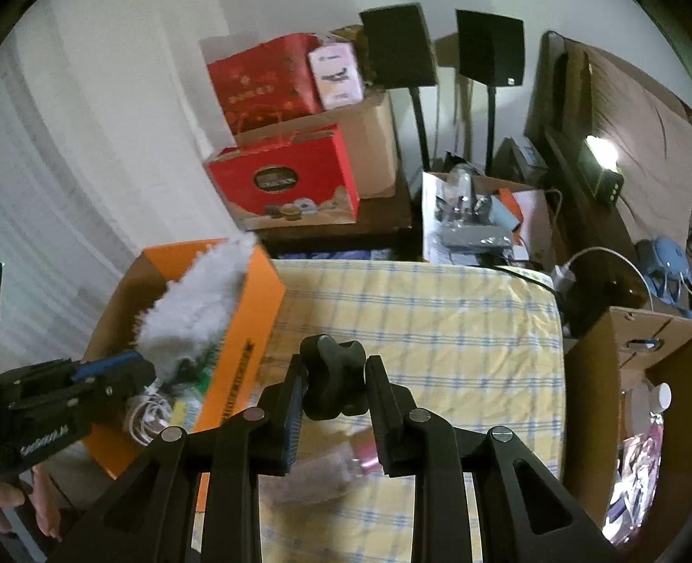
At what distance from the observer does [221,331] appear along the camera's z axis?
26.2cm

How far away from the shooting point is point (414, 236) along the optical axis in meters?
0.644

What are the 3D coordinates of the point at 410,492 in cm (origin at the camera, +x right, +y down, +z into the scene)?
(5.9, 18.5, 18.4)

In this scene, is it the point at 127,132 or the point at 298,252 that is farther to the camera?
the point at 298,252

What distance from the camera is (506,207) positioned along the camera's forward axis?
0.562m

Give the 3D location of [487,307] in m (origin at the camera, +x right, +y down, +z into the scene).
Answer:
(0.160, 0.028, 0.280)

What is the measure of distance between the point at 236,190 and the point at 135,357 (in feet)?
1.897

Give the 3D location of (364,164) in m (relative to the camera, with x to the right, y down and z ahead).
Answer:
(0.048, -0.286, 0.632)

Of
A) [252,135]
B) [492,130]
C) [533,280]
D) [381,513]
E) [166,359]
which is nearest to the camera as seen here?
[381,513]

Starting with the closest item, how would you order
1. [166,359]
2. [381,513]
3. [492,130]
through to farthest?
[381,513]
[166,359]
[492,130]

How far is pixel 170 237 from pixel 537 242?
2.652 feet

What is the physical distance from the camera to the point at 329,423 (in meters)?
0.241

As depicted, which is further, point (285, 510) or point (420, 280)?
point (420, 280)

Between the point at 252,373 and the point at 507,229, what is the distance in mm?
526

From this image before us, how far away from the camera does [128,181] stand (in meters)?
0.329

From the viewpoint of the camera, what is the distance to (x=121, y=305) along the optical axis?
312mm

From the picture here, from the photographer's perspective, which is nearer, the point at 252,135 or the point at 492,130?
the point at 252,135

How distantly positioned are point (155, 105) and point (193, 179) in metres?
0.183

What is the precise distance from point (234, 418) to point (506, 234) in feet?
1.857

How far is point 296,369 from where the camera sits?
10.4 cm

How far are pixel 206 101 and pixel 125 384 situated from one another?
0.653 meters

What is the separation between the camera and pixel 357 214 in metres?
0.691

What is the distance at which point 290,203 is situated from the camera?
647 mm
